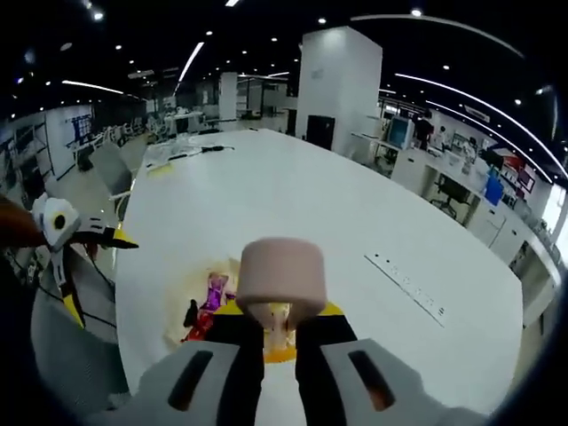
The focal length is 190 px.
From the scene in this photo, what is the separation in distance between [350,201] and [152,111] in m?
6.965

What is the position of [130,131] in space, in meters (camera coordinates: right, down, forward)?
(-5.194, -2.863, 4.368)

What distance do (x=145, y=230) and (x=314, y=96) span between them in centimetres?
316.2

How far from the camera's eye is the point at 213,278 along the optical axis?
322mm

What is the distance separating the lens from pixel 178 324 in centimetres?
24.4

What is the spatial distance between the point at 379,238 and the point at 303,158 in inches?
26.40

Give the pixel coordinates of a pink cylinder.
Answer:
(282, 272)

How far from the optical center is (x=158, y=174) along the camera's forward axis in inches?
29.53

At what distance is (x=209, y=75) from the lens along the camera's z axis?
15.508ft

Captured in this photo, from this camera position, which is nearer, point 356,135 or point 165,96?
point 356,135

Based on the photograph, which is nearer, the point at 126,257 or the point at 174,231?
the point at 126,257

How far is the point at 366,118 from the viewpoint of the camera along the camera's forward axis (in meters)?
2.196

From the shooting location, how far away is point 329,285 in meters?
0.354

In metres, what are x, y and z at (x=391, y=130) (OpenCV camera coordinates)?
(1.424, -1.092, 1.947)

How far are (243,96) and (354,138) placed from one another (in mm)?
4632

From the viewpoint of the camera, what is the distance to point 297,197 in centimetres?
63.8

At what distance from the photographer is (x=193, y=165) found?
847 mm

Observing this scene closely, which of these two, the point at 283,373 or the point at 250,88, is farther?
the point at 250,88
